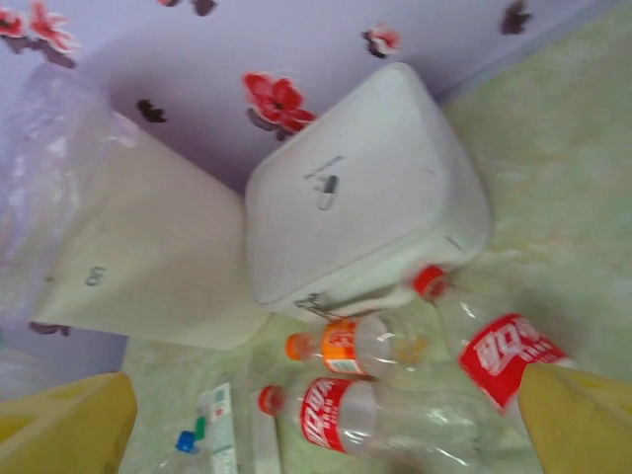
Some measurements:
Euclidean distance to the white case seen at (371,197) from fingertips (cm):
28.5
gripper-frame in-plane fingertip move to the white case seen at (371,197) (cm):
4.8 right, 4.5 down
